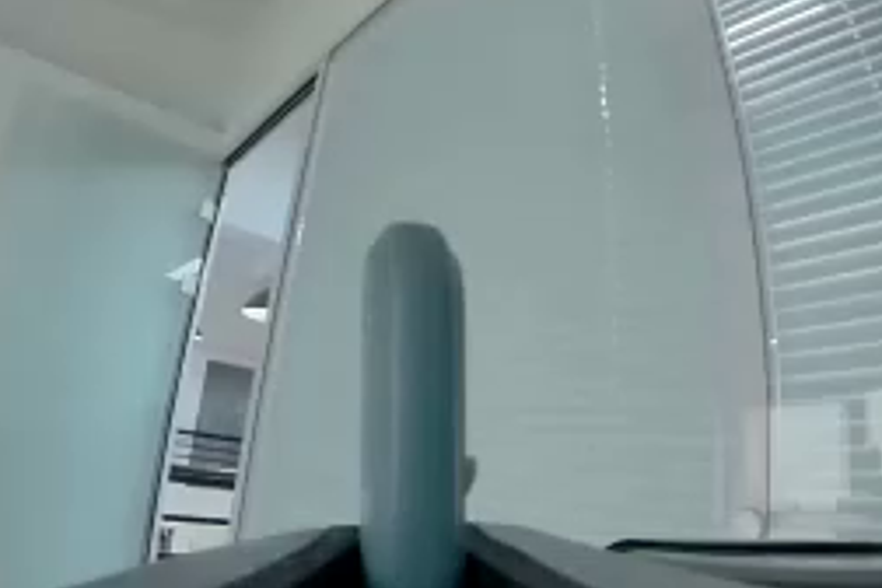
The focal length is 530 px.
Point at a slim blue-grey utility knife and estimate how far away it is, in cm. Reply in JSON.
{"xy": [414, 446], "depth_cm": 9.8}
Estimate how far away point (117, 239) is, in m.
2.047
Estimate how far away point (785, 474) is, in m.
0.430
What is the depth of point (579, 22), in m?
0.827
